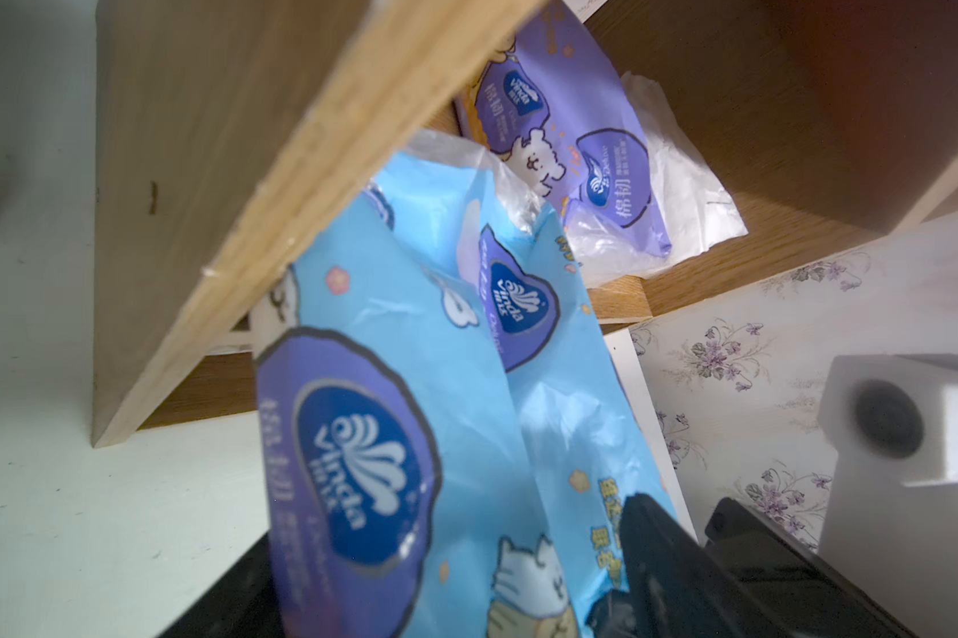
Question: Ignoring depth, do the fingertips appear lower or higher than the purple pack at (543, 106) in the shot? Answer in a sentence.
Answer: The fingertips are lower in the shot.

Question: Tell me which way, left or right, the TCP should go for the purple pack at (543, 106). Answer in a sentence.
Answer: In this image, the purple pack at (543, 106) sits on the gripper's right.

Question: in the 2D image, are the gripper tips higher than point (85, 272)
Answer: No.

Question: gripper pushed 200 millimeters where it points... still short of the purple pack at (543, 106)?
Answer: no

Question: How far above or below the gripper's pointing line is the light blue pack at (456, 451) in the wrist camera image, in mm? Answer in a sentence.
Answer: For the arm to point straight at the light blue pack at (456, 451), its up/down shift in the gripper's own frame is 32 millimeters up.

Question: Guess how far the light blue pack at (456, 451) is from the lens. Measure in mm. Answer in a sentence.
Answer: Seen from the camera, the light blue pack at (456, 451) lies at a depth of 71 millimeters.

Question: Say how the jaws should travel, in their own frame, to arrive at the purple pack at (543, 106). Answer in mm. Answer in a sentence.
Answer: The TCP reaches the purple pack at (543, 106) after a tool-frame translation of 28 millimeters right, 82 millimeters up and 121 millimeters forward.

